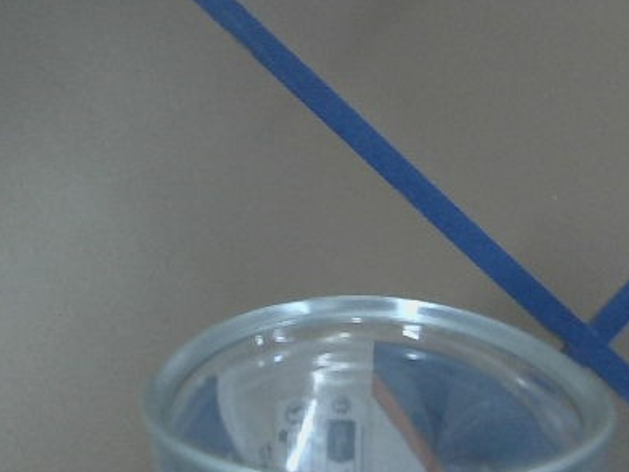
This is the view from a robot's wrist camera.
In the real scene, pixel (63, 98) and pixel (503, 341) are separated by one hundred sixty-six millimetres, point to point.
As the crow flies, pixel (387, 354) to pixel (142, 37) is one hundred thirty-five millimetres.
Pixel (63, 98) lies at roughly two hundred fifty-two millimetres from the camera.
